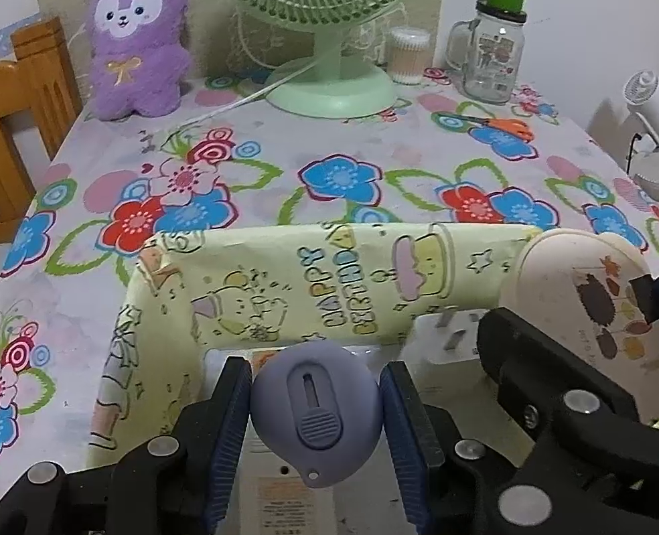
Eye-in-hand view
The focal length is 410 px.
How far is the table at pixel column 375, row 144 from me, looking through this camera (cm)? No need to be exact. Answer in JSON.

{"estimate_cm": 42}

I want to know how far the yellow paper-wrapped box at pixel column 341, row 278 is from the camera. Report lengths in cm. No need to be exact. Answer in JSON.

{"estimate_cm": 20}

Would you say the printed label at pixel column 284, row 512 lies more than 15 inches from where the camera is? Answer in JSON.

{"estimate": false}

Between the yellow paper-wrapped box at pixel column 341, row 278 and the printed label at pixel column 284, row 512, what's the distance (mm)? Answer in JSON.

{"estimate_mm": 113}

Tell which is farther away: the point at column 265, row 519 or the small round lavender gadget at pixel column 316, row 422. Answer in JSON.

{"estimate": "point at column 265, row 519"}

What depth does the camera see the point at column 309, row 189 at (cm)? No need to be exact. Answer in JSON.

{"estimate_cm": 36}

